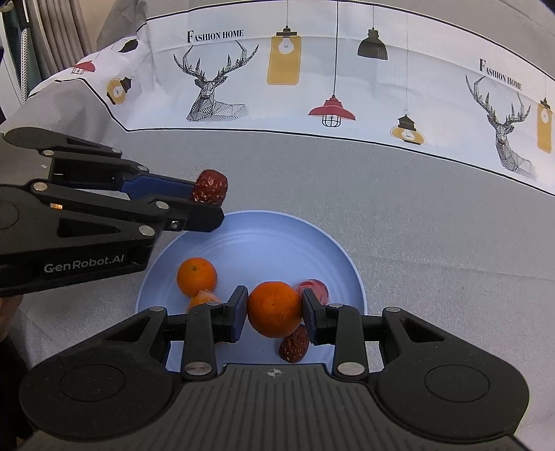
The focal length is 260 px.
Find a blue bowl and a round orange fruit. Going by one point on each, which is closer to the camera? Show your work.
Blue bowl: pixel (255, 246), depth ≈ 26.5 cm
Round orange fruit: pixel (274, 307), depth ≈ 13.4 cm
Comparison: 13.4 < 26.5
Closer: round orange fruit
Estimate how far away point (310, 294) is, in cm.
13.7
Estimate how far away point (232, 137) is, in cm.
40.6
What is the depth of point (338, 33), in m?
0.374
